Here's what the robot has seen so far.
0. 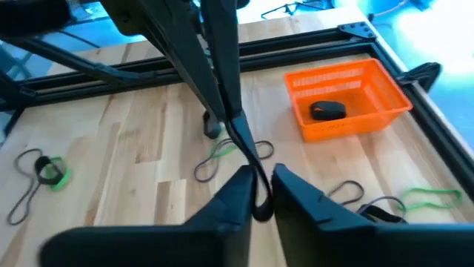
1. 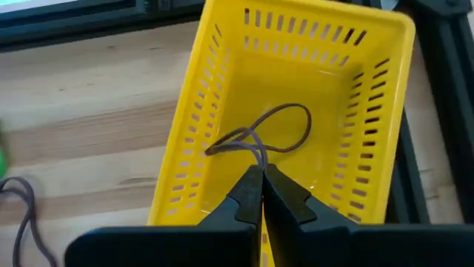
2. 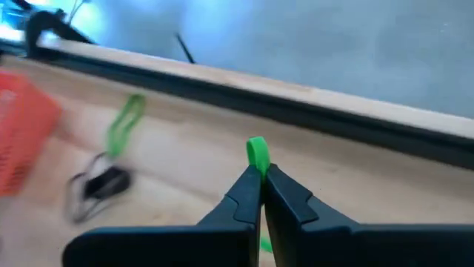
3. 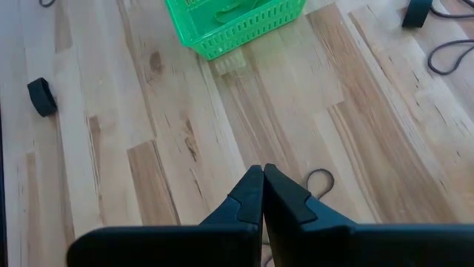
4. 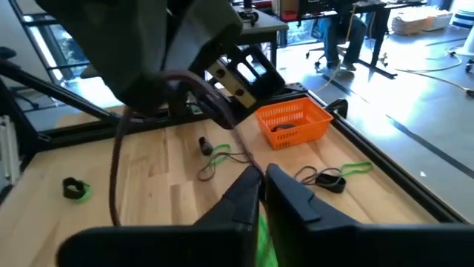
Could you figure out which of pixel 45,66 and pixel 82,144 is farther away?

pixel 45,66

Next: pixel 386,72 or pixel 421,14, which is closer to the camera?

pixel 386,72

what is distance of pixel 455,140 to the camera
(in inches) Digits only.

72.0

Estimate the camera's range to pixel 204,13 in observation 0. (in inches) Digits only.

3.7

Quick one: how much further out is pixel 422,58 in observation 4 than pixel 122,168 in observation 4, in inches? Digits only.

105.2

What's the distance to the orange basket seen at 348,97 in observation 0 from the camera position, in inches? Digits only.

16.1

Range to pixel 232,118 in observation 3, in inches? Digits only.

11.0

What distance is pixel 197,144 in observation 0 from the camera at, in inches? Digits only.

15.5

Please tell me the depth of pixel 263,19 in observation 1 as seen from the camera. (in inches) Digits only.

5.8

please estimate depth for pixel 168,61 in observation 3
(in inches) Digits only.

12.4

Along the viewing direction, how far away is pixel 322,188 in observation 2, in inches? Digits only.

8.4

